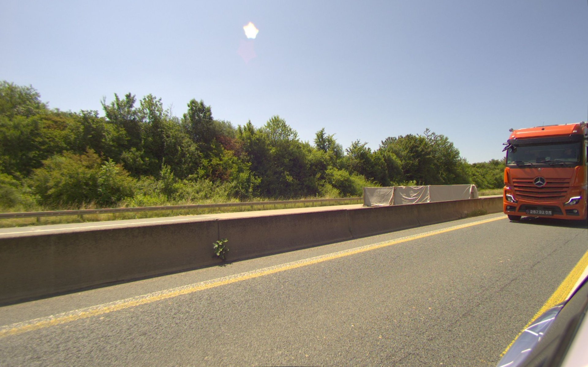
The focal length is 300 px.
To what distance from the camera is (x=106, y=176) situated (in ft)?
78.1

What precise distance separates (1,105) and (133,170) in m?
11.5

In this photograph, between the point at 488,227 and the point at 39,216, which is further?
the point at 39,216

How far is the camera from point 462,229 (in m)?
9.86

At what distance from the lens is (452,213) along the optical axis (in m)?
13.0

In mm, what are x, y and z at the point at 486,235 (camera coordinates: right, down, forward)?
(5651, 1536, 8766)

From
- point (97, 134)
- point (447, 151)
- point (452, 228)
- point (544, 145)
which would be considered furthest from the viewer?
point (447, 151)

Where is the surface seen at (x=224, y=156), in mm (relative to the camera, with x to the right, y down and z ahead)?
(-7275, -2454, 33491)

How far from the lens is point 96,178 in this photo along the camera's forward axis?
2402 centimetres

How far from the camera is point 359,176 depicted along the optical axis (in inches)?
1870

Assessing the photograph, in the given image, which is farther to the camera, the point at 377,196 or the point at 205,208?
the point at 377,196

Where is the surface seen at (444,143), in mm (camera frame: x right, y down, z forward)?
(36907, -8412, 72665)

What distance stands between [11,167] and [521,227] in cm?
3120

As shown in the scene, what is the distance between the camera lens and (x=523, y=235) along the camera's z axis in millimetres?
8571

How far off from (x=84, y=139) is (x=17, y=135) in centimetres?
432

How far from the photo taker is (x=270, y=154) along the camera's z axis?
37.1 metres

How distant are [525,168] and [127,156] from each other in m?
29.0

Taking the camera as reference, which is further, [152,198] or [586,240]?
[152,198]

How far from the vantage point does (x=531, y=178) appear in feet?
38.3

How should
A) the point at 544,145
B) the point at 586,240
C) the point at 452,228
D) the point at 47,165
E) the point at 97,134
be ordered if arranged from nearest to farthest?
1. the point at 586,240
2. the point at 452,228
3. the point at 544,145
4. the point at 47,165
5. the point at 97,134

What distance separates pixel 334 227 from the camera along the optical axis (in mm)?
8083

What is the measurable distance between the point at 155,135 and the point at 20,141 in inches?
485

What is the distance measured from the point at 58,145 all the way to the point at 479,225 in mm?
30217
